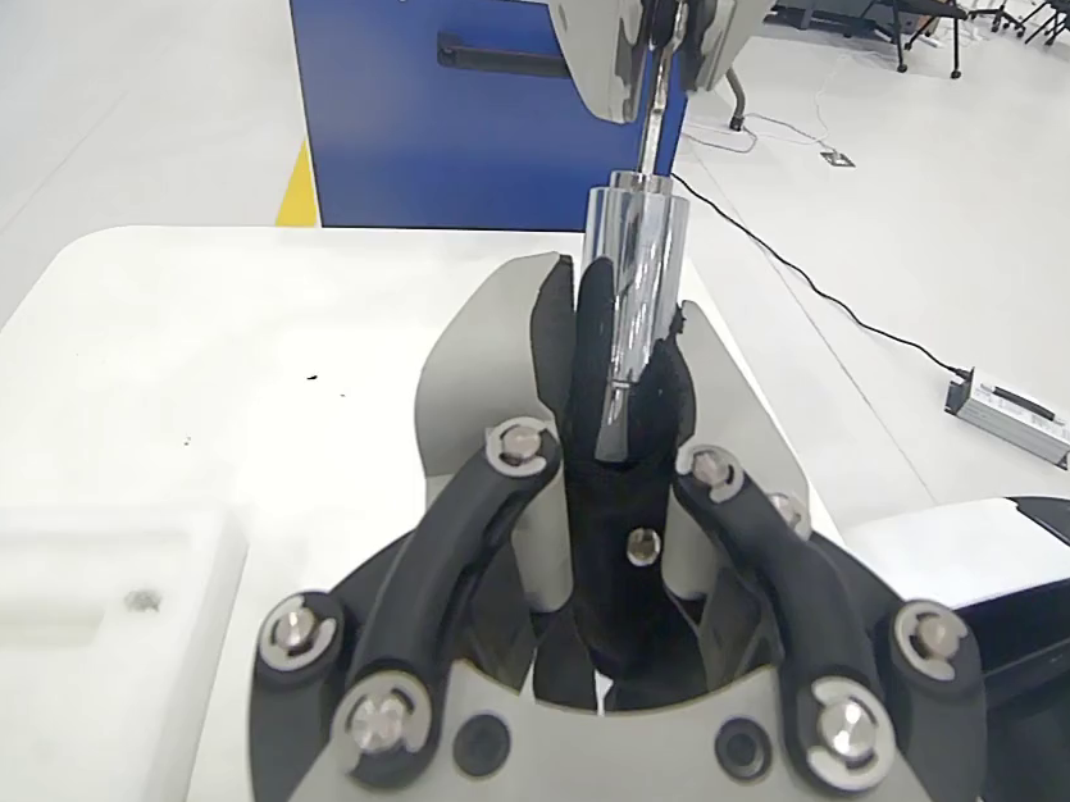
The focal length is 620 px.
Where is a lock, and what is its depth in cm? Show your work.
Location: (638, 282)
Opposite edges: (606, 460), (641, 173)
Size in pixels = √((641 − 606)² + (460 − 173)²) = 289 px
Real size ≈ 5.6 cm
Distance from the camera = focal length × real size / size in pixels = 620 × 5.6 / 289 = 12.0 cm
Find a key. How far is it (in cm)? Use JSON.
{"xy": [669, 1], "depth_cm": 9.8}
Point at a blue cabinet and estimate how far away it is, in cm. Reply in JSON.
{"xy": [435, 64], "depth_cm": 61.1}
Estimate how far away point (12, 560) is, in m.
0.29
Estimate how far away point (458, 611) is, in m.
0.07
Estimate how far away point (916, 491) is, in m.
1.31
